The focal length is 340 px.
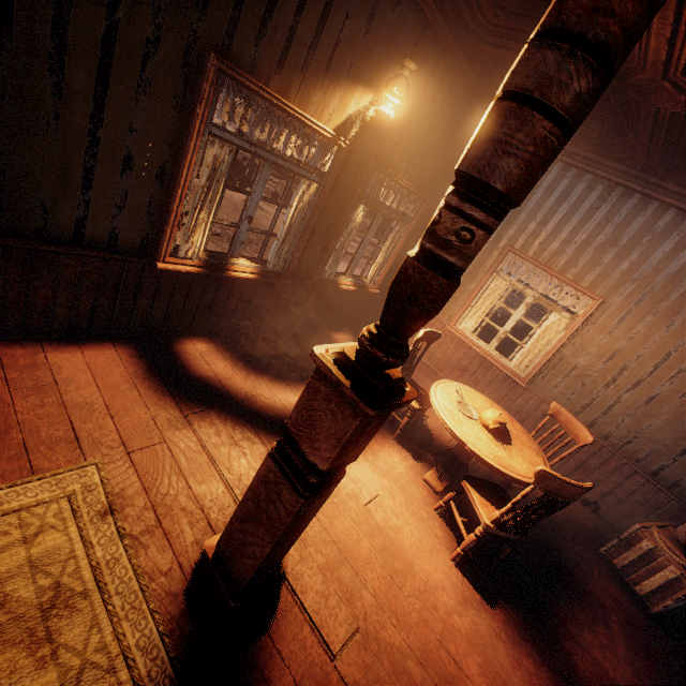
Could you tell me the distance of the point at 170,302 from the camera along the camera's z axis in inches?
133

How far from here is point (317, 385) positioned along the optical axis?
1.40 m

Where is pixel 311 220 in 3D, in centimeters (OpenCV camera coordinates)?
(-36, -138, 386)

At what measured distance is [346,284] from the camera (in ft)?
16.8

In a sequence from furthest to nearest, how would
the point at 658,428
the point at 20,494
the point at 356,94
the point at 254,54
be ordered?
the point at 658,428 → the point at 356,94 → the point at 254,54 → the point at 20,494

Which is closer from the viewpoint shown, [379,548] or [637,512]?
[379,548]

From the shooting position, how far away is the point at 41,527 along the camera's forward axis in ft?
5.97

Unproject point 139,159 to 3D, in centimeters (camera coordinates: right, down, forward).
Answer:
(-148, -134, 251)

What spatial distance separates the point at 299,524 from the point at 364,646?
109cm

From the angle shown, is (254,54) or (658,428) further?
(658,428)

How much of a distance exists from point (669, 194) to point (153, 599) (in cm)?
655

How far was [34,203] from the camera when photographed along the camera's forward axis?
228 cm

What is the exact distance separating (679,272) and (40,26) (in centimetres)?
645

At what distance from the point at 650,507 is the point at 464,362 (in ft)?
10.1

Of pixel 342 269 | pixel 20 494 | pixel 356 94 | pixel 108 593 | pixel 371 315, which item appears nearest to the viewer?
pixel 108 593

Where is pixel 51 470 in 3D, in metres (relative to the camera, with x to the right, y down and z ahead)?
(-1.77, 0.77, 2.09)

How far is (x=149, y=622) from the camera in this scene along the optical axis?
1725 mm

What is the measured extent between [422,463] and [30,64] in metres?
4.42

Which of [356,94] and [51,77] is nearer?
[51,77]

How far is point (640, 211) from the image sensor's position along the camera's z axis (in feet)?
14.9

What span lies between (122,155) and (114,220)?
483mm

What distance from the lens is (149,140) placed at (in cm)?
247

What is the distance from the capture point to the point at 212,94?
2.49 metres
